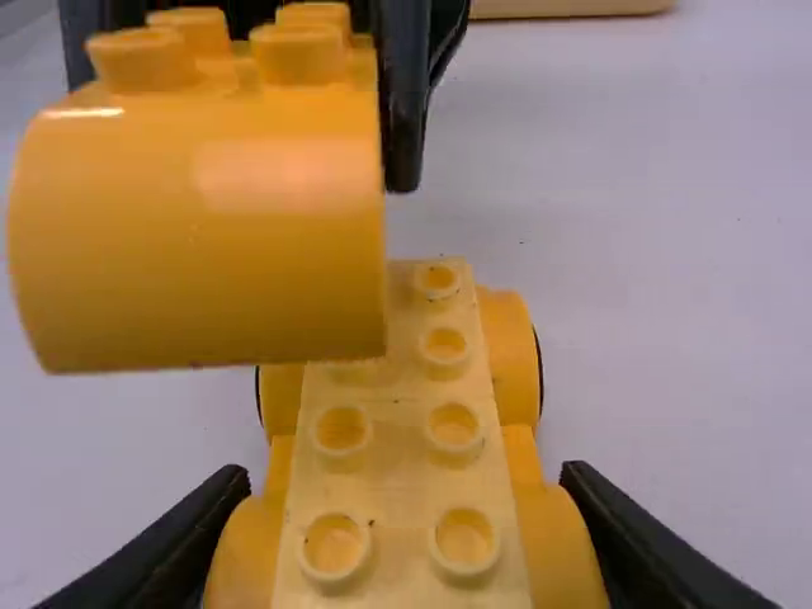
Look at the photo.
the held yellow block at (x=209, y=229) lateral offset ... 1.8 centimeters left
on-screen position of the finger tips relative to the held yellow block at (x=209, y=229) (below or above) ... below
